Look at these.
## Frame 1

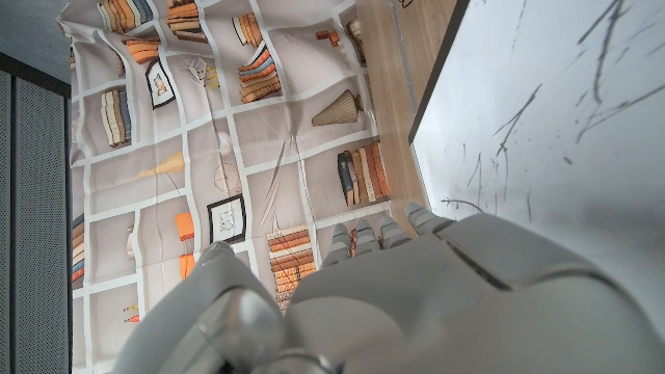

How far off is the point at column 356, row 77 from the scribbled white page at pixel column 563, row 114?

The direct distance between the scribbled white page at pixel column 563, row 114 and the point at column 356, row 77 works out to 0.540 metres.

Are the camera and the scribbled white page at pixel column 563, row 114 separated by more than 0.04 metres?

yes

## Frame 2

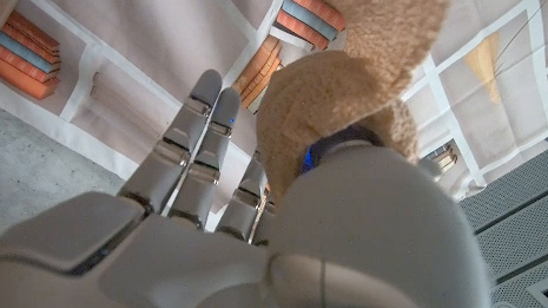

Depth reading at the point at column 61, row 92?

The depth of the point at column 61, row 92 is 0.426 metres.

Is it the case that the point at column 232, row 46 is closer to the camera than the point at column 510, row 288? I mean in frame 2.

yes

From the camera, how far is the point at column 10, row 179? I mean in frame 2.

The point at column 10, row 179 sits 0.388 metres from the camera.

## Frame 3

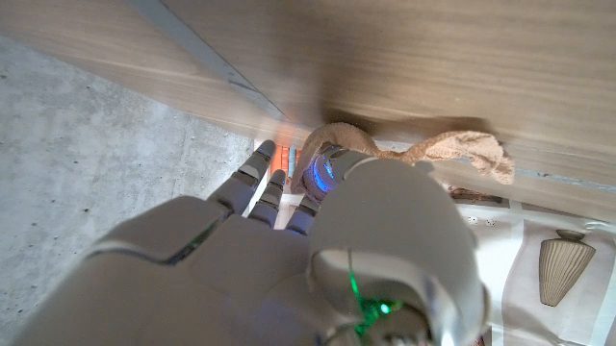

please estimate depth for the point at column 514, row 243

The z-distance from the camera to the point at column 514, row 243 is 0.391 metres.

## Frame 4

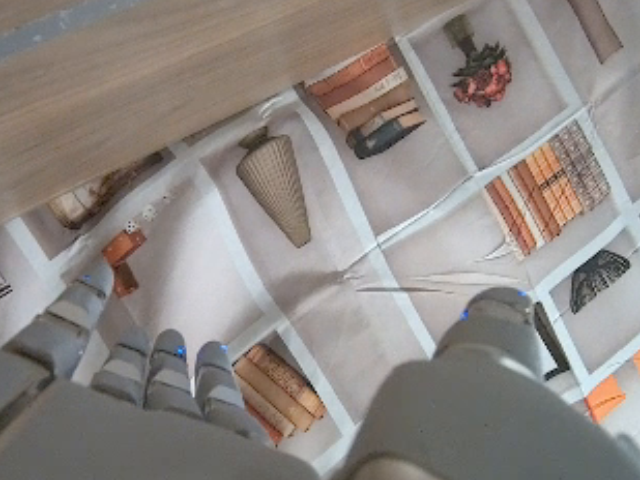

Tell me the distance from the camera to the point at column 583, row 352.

The scene depth at the point at column 583, row 352 is 0.684 metres.

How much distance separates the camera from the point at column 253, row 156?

The photo places the point at column 253, row 156 at a depth of 0.532 metres.

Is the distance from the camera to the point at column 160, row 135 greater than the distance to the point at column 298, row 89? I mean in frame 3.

yes

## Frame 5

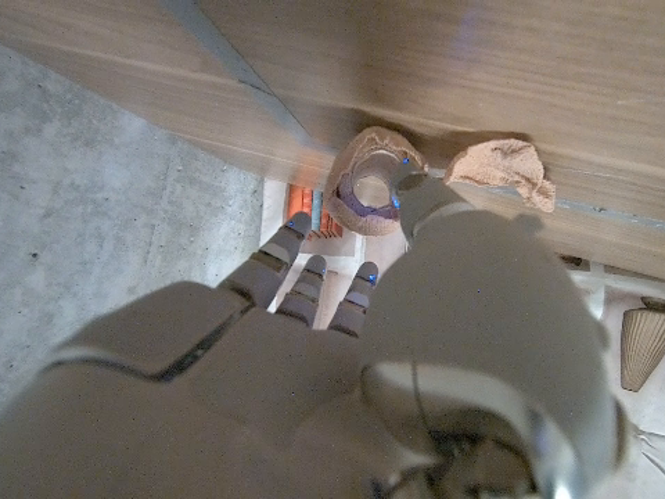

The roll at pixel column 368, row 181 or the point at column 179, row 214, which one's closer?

Of the roll at pixel column 368, row 181 and the point at column 179, row 214, the one nearer the lens is the roll at pixel column 368, row 181.

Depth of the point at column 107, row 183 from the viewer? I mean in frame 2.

The point at column 107, row 183 has a depth from the camera of 0.529 metres.

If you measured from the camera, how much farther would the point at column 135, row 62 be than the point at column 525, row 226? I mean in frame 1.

The depth of the point at column 135, row 62 exceeds that of the point at column 525, row 226 by 0.542 metres.

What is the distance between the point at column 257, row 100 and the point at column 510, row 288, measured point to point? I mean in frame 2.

The distance from the point at column 257, row 100 to the point at column 510, row 288 is 1.238 metres.

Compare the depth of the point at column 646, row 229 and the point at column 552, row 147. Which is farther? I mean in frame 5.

Of the pair the point at column 646, row 229 and the point at column 552, row 147, the one farther out is the point at column 646, row 229.

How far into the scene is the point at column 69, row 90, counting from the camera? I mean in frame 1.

The depth of the point at column 69, row 90 is 1.269 metres.

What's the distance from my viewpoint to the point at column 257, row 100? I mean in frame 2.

The photo places the point at column 257, row 100 at a depth of 0.488 metres.

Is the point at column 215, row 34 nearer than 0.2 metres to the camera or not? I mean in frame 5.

yes

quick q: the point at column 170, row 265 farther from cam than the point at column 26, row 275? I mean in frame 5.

yes

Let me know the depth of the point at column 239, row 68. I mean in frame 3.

The point at column 239, row 68 has a depth from the camera of 0.122 metres.

